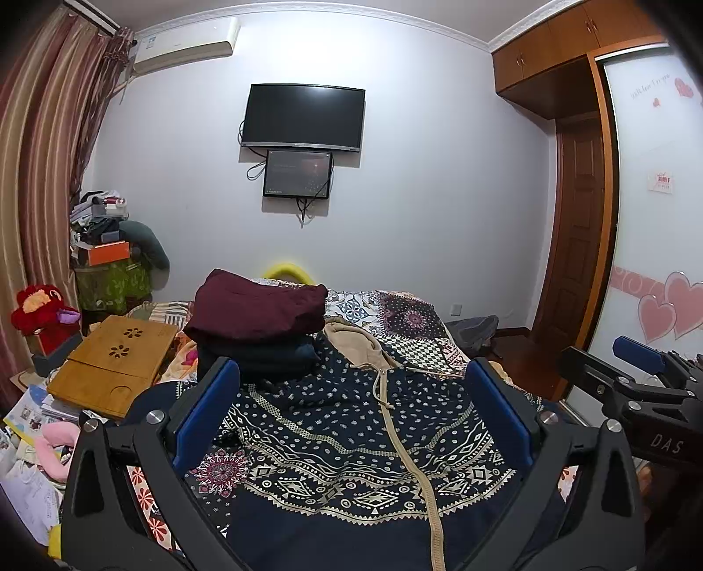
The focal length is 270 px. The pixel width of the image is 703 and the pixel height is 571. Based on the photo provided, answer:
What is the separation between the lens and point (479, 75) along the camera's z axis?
1507 mm

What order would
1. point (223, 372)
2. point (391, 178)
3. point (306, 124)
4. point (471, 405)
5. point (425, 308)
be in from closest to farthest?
point (223, 372), point (471, 405), point (425, 308), point (306, 124), point (391, 178)

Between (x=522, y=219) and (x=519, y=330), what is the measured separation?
3.360 ft

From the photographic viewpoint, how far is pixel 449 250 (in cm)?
185.5

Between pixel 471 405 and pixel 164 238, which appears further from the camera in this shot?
pixel 164 238

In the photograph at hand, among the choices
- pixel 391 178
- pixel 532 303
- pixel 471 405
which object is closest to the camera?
pixel 471 405

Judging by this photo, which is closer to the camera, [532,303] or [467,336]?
[467,336]

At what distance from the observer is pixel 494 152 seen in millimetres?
1702

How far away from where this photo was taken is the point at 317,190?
1.528 m

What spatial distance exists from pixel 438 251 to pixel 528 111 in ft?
5.305

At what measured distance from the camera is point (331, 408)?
18.48 inches

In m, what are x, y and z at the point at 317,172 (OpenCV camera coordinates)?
(-0.214, -0.667, 1.499)

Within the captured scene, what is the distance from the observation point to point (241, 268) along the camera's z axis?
1.653 m

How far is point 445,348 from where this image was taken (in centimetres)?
83.0

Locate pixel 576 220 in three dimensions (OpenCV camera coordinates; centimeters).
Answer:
(180.8, -51.9, 157.7)

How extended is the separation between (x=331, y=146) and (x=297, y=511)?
1.662 m

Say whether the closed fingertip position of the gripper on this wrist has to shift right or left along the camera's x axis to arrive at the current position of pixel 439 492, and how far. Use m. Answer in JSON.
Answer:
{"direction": "right", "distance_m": 0.099}

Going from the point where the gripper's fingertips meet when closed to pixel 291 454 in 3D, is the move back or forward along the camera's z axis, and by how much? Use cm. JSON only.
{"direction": "forward", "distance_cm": 20.1}

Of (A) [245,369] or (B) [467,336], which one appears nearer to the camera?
(A) [245,369]

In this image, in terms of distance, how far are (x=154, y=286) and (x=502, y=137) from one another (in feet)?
9.479

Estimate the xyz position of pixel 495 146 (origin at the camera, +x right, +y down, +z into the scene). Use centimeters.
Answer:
(110.9, -107.9, 168.9)

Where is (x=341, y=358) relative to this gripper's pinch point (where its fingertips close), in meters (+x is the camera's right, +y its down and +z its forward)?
(-0.027, 0.134, 0.474)

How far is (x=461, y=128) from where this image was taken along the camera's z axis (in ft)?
5.308

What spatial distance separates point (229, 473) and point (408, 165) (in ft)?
5.940

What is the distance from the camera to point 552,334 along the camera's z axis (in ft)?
5.958

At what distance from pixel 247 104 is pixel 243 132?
0.201m

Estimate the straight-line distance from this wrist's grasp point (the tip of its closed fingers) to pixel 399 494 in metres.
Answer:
0.227
